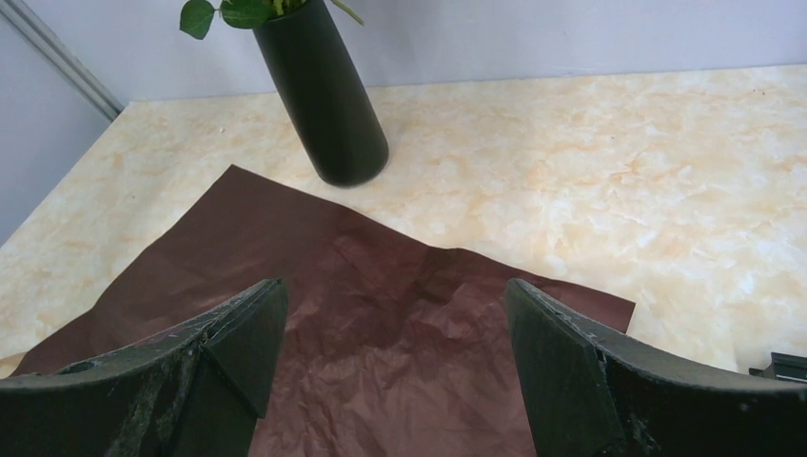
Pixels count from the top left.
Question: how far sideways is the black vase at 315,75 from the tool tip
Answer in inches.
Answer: Left: 3.3 inches.

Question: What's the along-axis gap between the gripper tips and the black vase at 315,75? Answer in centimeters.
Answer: 30.9 centimeters.

